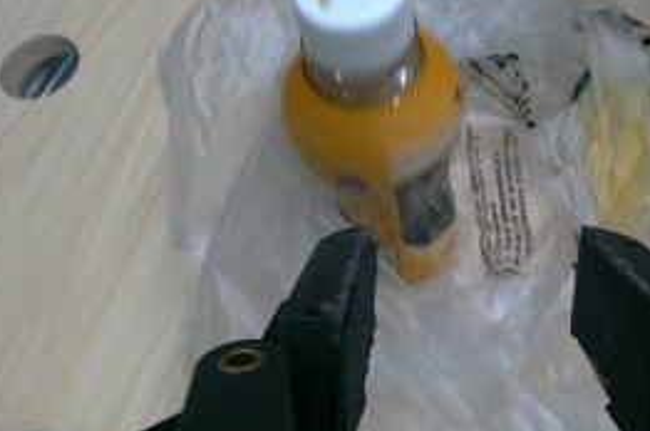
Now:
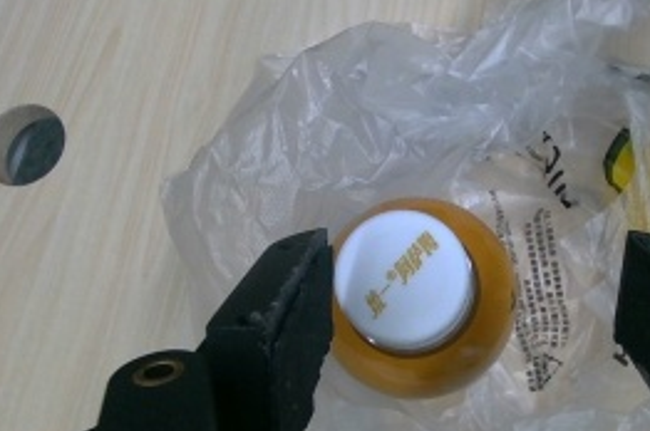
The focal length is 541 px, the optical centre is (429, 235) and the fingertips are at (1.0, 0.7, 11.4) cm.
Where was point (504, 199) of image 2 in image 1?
[475, 121]
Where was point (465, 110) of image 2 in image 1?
[441, 18]
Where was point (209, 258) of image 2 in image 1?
[193, 99]
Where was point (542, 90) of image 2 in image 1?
[510, 13]
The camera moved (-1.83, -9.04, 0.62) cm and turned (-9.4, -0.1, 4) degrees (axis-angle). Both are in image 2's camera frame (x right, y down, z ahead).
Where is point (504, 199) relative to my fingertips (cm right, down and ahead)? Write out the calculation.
In image 1: (475, 121)
Lens distortion: small
With the camera's turn undone = (475, 121) rotated by (9.4, 0.1, -4) degrees = (467, 21)
Disparity in y = 21 - 199 = -178 px
Pixels from centre = 21 - 235 = -214 px
Depth = (focal length * move down - pixels from centre * move ahead) / disparity = (541 * (-9.04) - (-214) * 0.62) / (-178) = (-4890.64 - (-132.68)) / (-178) = -4757.96 / (-178) = 26.7 cm
Right of the camera = (x - centre x) * depth / focal length = (504 - 429) * 26.7 / 541 = 3.7 cm
Down from the camera = (y - centre y) * depth / focal length = (199 - 235) * 26.7 / 541 = -1.8 cm
From the fingertips = (right, down, depth) - fingertips = (3.7, -1.8, 26.7) - (1.0, 0.7, 11.4) = (2.7, -2.5, 15.3) cm
Would the fingertips close on that exact spot? no
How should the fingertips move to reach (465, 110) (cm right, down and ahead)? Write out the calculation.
In image 1: (441, 18)
Lens distortion: small
With the camera's turn undone = (441, 18) rotated by (9.4, 0.1, -4) degrees = (423, -94)
Disparity in y = -94 - 110 = -204 px
Pixels from centre = -94 - 235 = -329 px
Depth = (focal length * move down - pixels from centre * move ahead) / disparity = (541 * (-9.04) - (-329) * 0.62) / (-204) = (-4890.64 - (-203.98)) / (-204) = -4686.66 / (-204) = 23.0 cm
Right of the camera = (x - centre x) * depth / focal length = (465 - 429) * 23.0 / 541 = 1.5 cm
Down from the camera = (y - centre y) * depth / focal length = (110 - 235) * 23.0 / 541 = -5.3 cm
From the fingertips = (right, down, depth) - fingertips = (1.5, -5.3, 23.0) - (1.0, 0.7, 11.4) = (0.5, -6.0, 11.6) cm
Would the fingertips close on that exact spot? no
